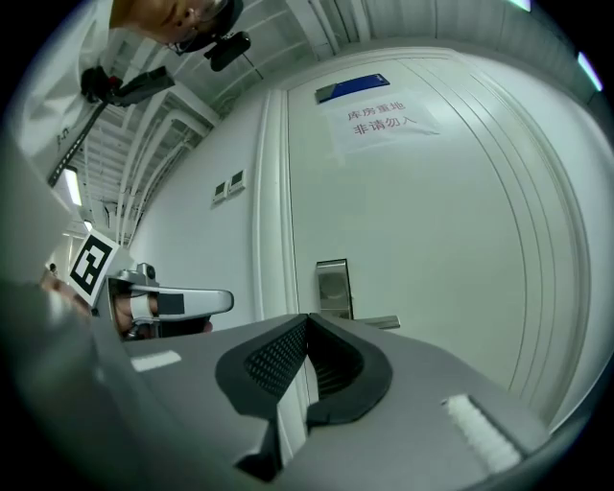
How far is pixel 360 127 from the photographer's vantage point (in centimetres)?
33.8

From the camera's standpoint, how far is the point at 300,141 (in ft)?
1.37

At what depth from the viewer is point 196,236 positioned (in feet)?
1.94

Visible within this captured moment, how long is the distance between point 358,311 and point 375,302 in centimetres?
4.1

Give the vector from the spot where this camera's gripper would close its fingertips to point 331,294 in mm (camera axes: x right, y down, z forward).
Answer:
(57, 58, 195)

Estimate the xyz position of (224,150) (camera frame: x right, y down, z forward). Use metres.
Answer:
(-0.437, -0.491, 0.620)

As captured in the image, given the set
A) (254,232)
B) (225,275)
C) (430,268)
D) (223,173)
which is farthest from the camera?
(223,173)

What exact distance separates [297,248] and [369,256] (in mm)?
171

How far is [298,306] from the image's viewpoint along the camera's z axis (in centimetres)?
33.4

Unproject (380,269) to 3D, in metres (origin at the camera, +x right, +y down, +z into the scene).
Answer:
(0.148, 0.054, 0.278)

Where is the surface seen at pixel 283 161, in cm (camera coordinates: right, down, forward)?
(-7.9, -26.0, 42.0)

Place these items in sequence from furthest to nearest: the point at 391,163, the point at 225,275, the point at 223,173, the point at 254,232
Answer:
the point at 223,173 > the point at 225,275 > the point at 254,232 > the point at 391,163

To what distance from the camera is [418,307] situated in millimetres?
233

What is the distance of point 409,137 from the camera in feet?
0.91

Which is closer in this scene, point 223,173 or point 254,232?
point 254,232

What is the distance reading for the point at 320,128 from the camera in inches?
15.51

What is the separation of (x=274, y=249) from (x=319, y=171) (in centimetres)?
24.5

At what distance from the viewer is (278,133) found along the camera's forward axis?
0.45m

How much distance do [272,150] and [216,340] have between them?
0.53m

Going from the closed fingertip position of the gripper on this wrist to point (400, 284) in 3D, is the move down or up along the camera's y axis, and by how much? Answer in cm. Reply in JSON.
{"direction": "down", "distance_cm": 2.9}

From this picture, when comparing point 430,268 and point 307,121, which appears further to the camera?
point 307,121

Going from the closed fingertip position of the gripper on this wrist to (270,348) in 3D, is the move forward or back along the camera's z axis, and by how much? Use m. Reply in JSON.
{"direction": "back", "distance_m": 0.043}

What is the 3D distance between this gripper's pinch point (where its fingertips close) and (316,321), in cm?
1.9

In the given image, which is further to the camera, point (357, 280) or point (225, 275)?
point (225, 275)

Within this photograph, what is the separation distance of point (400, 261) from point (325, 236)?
17.1 cm

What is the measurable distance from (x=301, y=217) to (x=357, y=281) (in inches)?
8.15

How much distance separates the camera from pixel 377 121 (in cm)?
31.7
